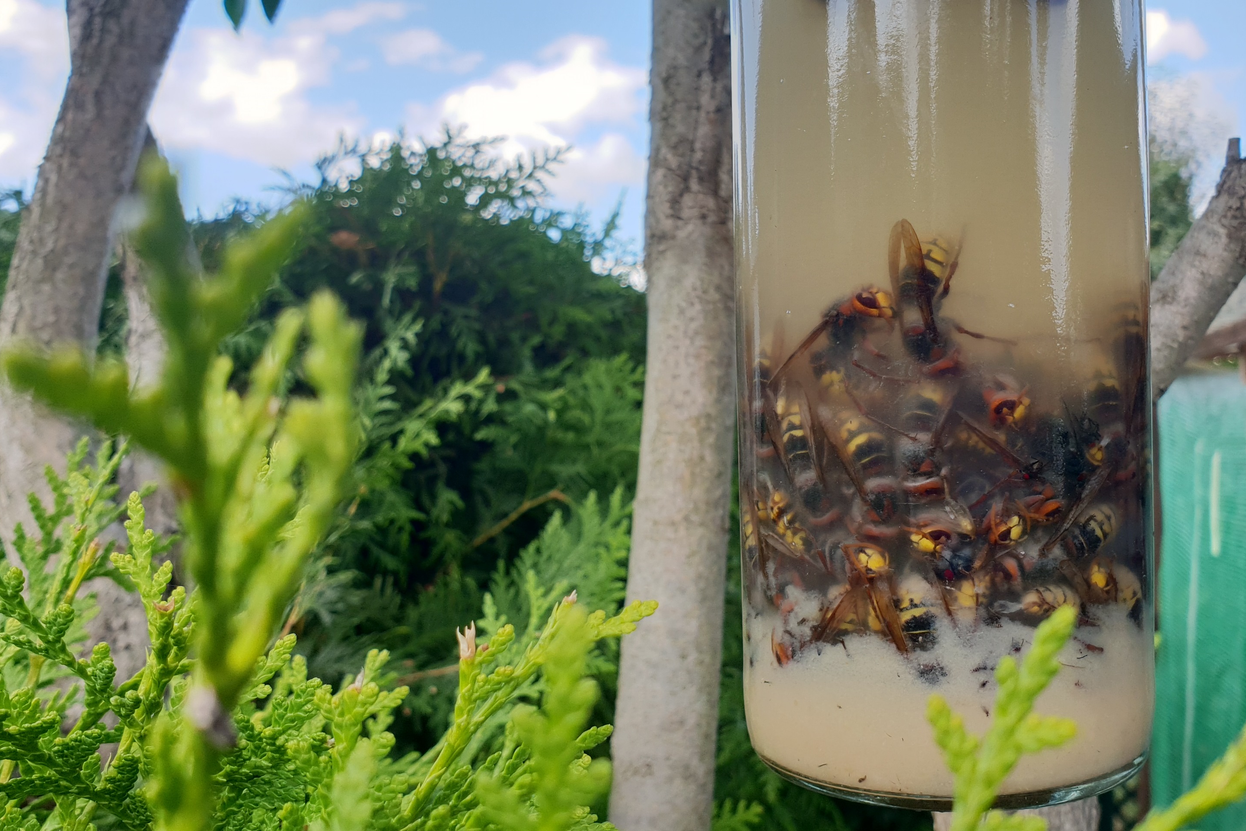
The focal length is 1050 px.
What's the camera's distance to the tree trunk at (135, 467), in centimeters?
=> 46.9 cm
